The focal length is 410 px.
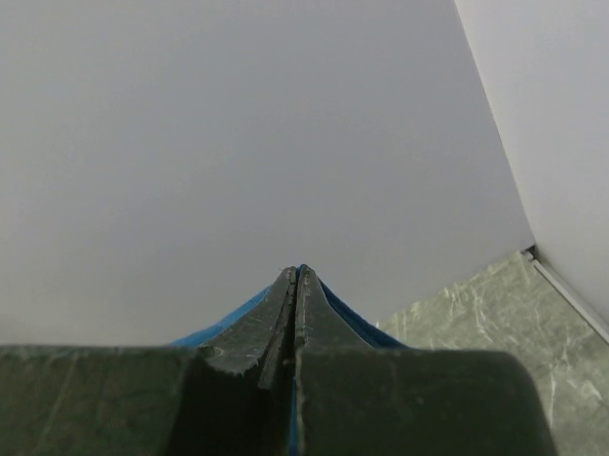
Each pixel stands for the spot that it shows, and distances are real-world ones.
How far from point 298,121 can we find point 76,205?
38.4 centimetres

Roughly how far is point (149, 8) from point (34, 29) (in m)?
0.15

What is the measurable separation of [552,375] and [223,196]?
1.944 feet

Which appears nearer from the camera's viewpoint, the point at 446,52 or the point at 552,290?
the point at 446,52

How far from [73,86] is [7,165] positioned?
17.1 centimetres

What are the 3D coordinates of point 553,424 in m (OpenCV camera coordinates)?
(0.356, 0.281, 0.563)

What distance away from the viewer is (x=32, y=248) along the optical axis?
69.2 cm

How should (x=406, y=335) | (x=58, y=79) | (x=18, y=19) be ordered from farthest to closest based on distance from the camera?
(x=406, y=335), (x=58, y=79), (x=18, y=19)

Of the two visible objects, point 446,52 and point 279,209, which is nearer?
point 446,52

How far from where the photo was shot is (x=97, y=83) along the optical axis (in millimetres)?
556

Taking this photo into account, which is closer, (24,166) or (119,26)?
(119,26)

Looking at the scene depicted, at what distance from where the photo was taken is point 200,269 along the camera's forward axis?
75.6 cm

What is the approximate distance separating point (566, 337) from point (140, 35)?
77.5cm

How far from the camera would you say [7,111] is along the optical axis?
56.3 centimetres

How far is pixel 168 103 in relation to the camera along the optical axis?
58.3 cm

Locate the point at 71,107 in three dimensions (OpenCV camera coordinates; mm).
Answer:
(-328, -170, 570)

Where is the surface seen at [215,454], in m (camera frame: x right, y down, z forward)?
(-0.010, 0.025, 0.044)

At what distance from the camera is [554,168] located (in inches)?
21.46

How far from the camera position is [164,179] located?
64.9 centimetres

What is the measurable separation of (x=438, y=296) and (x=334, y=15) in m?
0.57

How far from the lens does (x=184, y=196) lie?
670 millimetres

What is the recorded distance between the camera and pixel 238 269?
2.508ft

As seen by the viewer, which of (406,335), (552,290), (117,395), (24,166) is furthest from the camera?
(406,335)
